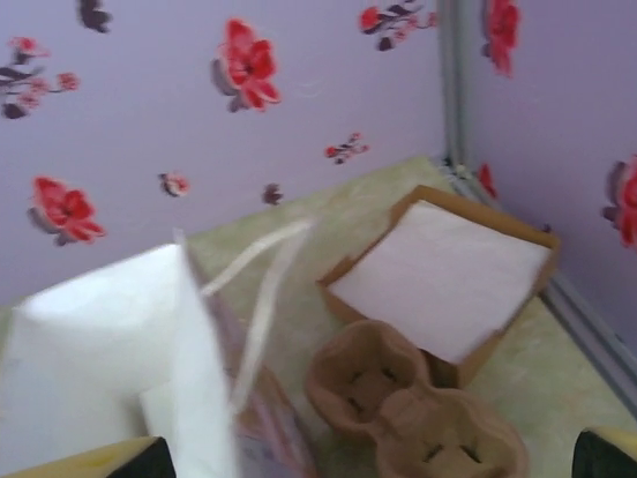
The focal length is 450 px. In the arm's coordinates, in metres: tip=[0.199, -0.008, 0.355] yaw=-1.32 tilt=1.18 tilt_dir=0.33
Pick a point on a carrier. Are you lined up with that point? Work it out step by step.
Carrier: at (418, 433)
Going straight down, the gripper lands: below the image
Offset right in the image ≈ -0.015 m
Offset up in the image ≈ 0.123 m
Image right, in the arm's axes = (cos(yaw), sin(yaw)) = (cos(-1.32), sin(-1.32)) = (0.248, -0.969)
Image up, in the arm's axes = (-sin(yaw), cos(yaw)) = (0.969, 0.248)
Move = offset right * image right + offset up * image up = -0.015 * (0.248, -0.969) + 0.123 * (0.969, 0.248) = (0.115, 0.045) m
New position = tip + move = (0.199, -0.008) + (0.115, 0.045) = (0.314, 0.037) m
Distance to move = sqrt(0.115^2 + 0.045^2) = 0.123 m
Lined up (within 0.02 m)? 0.123 >= 0.02, so no
